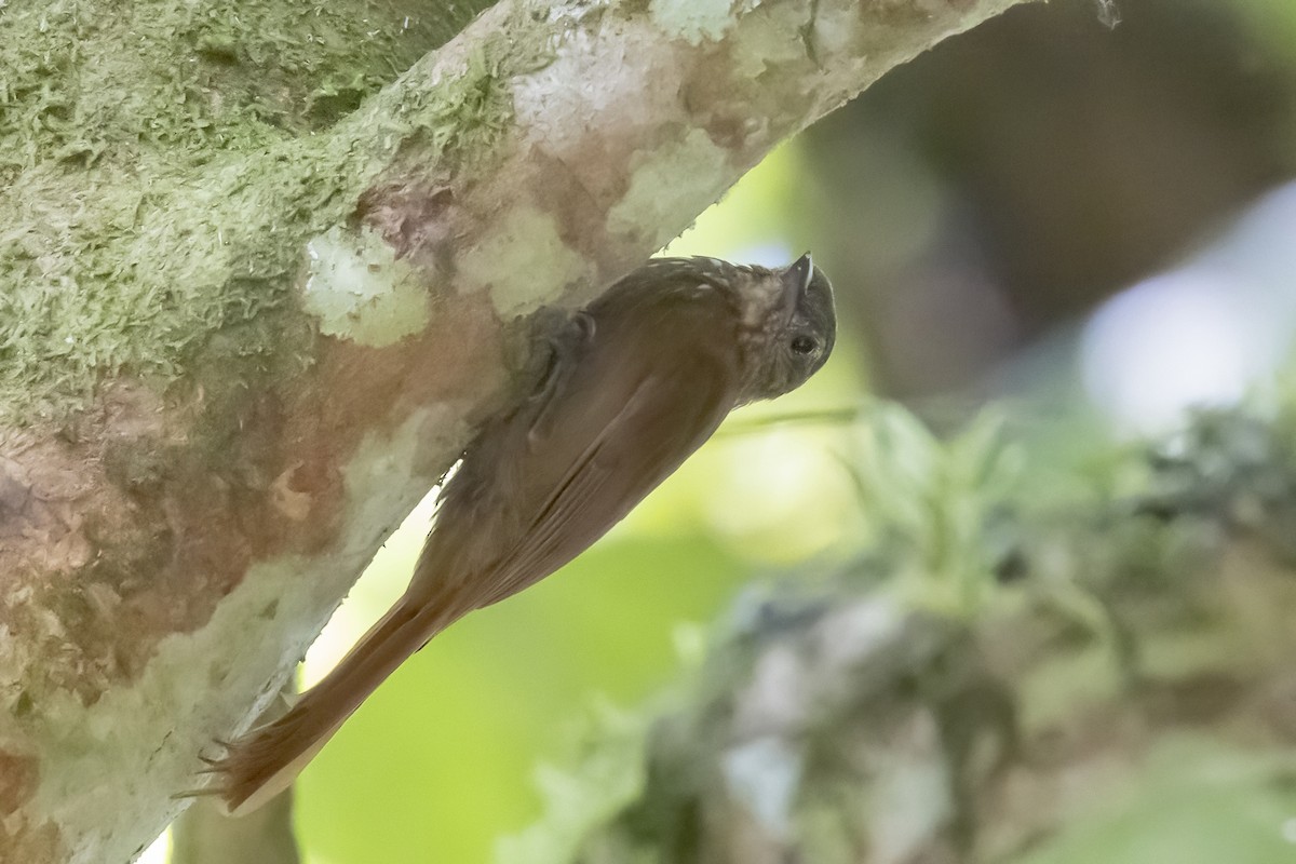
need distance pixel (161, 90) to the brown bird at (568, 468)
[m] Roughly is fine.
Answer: About 0.10 m, straight-line.
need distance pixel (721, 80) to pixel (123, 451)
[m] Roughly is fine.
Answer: About 0.11 m, straight-line.
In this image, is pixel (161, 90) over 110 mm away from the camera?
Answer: yes
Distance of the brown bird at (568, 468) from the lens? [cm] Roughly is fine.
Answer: 26 cm or so.
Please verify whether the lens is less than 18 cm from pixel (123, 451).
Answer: no
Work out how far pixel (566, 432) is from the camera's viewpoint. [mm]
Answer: Maybe 256 mm.
